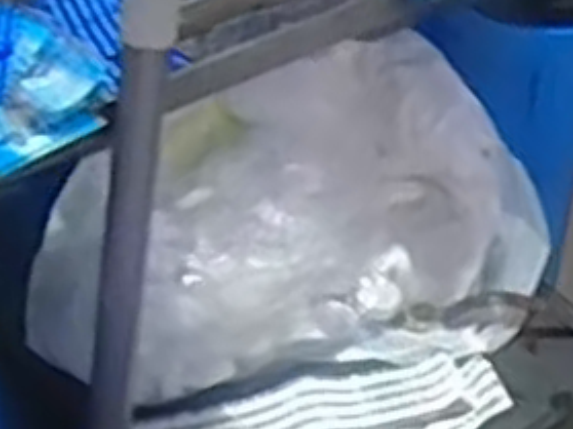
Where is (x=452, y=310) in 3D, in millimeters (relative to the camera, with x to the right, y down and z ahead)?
(113, 65, 861)

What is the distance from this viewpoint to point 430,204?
90.4 centimetres

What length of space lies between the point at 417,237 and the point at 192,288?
0.543ft

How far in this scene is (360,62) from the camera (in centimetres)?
90.6

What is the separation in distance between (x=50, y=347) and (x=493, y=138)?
32.3 cm

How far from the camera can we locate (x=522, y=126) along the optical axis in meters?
0.90

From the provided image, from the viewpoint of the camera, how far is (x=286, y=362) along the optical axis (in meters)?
0.83

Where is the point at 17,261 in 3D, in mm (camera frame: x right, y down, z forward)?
(-179, 31, 889)

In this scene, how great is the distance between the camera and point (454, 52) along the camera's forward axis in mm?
884

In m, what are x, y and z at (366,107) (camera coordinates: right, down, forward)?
(0.058, -0.076, 0.913)

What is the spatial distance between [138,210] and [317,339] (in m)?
0.19

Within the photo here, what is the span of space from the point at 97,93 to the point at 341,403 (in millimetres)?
270

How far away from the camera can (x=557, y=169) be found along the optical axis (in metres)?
0.95

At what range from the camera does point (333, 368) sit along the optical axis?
2.720 feet

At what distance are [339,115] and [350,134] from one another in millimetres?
15

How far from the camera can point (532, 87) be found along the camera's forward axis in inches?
34.17

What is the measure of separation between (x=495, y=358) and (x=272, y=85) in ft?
0.83

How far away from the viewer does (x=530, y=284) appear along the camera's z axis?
0.87 metres
